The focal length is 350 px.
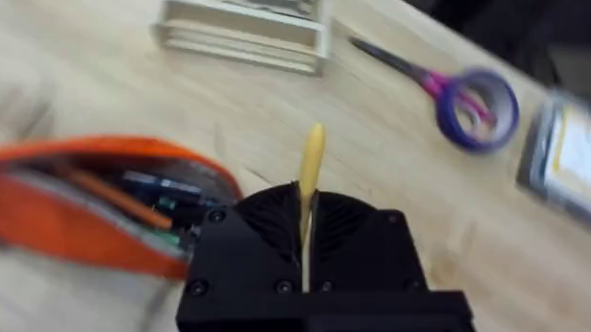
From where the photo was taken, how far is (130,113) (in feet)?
1.199

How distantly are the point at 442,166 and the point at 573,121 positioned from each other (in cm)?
17.8

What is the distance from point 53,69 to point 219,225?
332mm

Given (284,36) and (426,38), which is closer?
(284,36)

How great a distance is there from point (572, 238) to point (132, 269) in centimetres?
50.0

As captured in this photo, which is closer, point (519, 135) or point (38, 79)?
point (38, 79)

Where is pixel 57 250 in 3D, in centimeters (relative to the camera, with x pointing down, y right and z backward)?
(6.7, -18.8, -28.2)

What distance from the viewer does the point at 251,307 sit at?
0.102m

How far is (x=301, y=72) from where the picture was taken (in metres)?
0.413

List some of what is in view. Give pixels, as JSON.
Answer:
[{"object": "tan pen", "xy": [309, 177]}]

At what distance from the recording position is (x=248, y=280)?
12.0 cm

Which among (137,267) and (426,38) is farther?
(426,38)

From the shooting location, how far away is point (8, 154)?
245 mm

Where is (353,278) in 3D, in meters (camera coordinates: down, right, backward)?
(0.039, 0.020, -0.122)

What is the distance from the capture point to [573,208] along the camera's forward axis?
1.366ft

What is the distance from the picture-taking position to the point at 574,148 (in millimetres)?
422

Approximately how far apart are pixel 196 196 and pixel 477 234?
31.9cm

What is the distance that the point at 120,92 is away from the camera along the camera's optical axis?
370 mm
